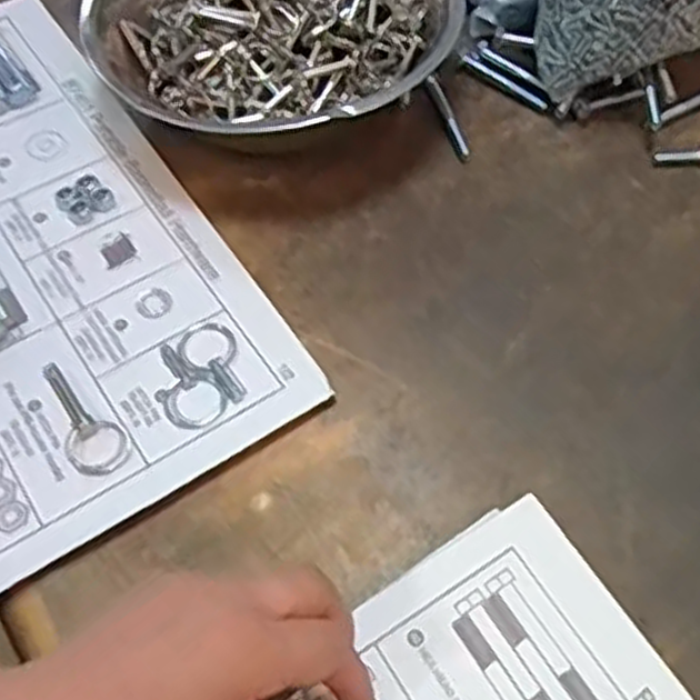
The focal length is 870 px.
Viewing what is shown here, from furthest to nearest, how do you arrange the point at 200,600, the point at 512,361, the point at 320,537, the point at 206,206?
the point at 206,206 → the point at 512,361 → the point at 320,537 → the point at 200,600

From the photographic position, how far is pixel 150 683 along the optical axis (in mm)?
293

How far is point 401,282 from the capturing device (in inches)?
19.16

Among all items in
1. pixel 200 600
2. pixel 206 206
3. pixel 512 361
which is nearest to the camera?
pixel 200 600

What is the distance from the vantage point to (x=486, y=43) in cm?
58.4

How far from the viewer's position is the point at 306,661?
309 millimetres

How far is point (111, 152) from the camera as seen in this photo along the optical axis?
0.541 metres

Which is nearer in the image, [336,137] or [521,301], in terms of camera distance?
[521,301]

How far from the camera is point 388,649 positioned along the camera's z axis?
0.374 m

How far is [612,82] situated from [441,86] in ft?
0.367

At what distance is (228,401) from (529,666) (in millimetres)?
189

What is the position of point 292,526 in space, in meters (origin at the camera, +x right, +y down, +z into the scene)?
(-0.027, 0.083, 0.415)

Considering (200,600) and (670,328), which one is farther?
(670,328)

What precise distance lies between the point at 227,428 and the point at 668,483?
0.725 ft

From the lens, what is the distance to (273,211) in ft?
1.707

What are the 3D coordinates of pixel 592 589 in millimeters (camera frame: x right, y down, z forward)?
(109, 107, 387)

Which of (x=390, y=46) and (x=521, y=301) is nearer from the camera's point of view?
(x=521, y=301)

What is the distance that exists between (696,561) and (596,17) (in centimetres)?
32.0

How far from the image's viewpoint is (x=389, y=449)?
0.437 metres

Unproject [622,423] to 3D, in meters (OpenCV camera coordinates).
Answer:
(0.141, 0.038, 0.443)

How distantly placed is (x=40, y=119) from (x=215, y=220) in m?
0.138

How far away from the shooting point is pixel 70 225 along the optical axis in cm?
51.1

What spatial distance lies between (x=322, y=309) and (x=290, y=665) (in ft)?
0.726
